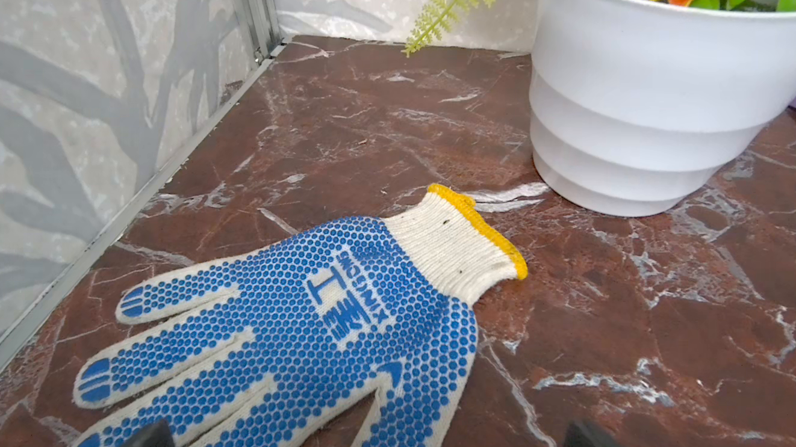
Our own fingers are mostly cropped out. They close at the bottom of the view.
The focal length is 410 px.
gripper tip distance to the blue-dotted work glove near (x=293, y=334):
11 centimeters
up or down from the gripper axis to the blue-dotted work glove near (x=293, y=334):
down
